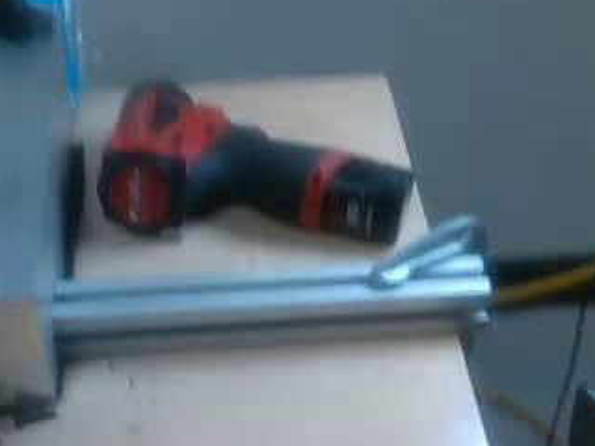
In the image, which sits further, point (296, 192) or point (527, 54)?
point (527, 54)

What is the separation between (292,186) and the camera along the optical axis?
707 millimetres

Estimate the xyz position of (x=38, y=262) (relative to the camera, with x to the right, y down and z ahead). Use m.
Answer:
(-0.133, 0.020, 0.577)

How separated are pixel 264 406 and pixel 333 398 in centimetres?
3.8

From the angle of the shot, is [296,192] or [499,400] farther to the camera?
[499,400]

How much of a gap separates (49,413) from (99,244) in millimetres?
141

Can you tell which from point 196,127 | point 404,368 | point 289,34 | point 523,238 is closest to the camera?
point 404,368

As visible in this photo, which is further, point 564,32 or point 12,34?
point 564,32

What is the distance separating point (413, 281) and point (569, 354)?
1203 millimetres

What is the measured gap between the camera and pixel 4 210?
605mm

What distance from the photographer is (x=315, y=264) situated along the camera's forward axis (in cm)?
69.6

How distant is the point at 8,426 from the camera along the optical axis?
0.59 m

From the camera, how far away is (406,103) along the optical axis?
4.942 ft

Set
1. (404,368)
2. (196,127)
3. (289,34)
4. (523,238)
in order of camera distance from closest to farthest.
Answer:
(404,368) < (196,127) < (289,34) < (523,238)

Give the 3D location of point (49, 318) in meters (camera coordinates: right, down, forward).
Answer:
(-0.132, 0.051, 0.596)

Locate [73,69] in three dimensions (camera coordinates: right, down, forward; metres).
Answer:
(-0.160, -0.110, 0.810)

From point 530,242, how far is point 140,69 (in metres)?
0.63

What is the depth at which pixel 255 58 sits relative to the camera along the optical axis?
56.99 inches

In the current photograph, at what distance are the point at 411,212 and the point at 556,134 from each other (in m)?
0.88

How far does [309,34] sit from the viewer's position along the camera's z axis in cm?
143.2

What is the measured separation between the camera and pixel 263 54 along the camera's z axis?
4.739ft

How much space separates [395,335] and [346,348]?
0.097 ft

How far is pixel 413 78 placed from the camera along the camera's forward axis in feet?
4.88
